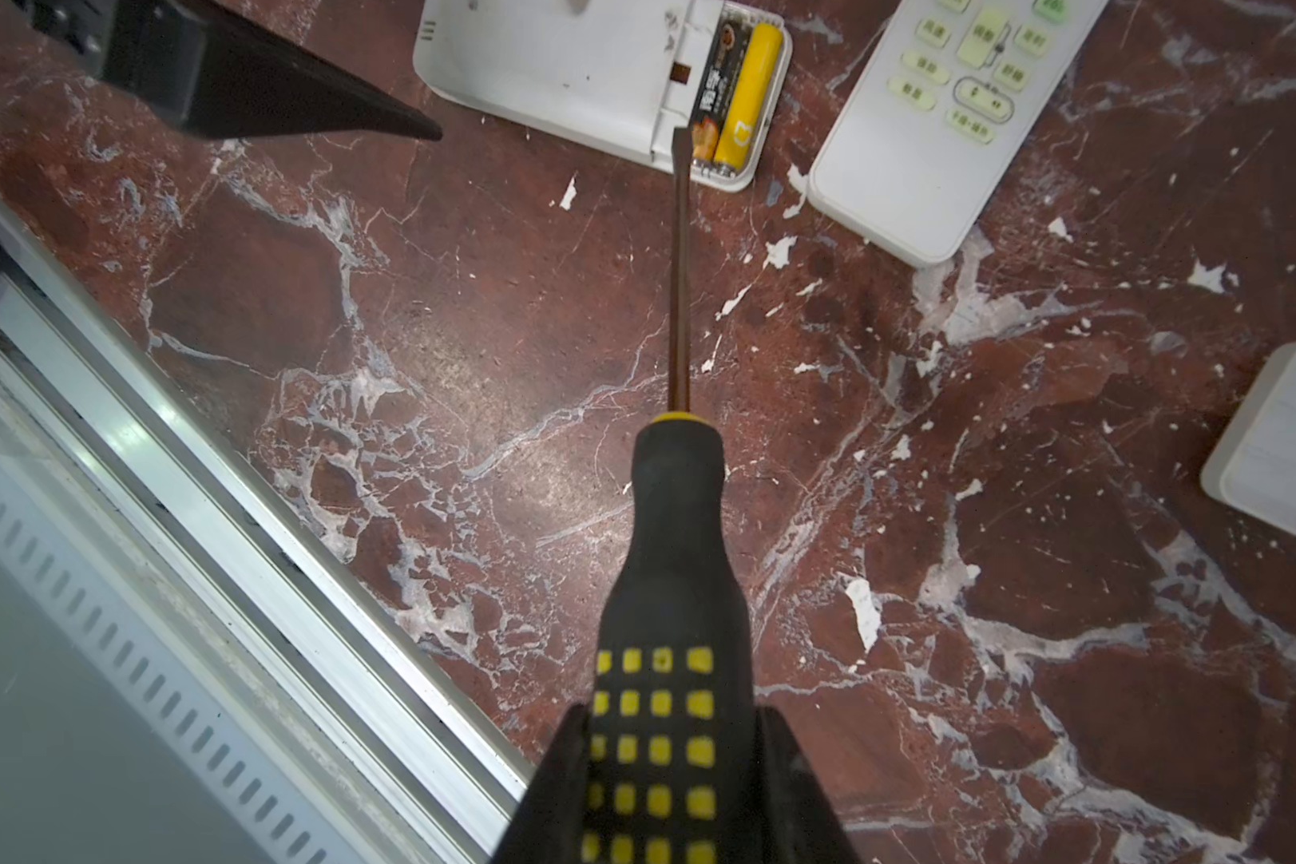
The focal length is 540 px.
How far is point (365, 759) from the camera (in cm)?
25.2
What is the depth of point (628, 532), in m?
0.22
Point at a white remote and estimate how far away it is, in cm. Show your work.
Location: (997, 13)
Edge pixels: (890, 20), (1041, 111)
Size in the image = √((1041 − 890)² + (111 − 20)²) = 176 px
Real size ≈ 5.4 cm
Depth = focal length × real size ÷ size in the image = 540 × 5.4 ÷ 176 = 16.6 cm
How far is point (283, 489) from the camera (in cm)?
24.3
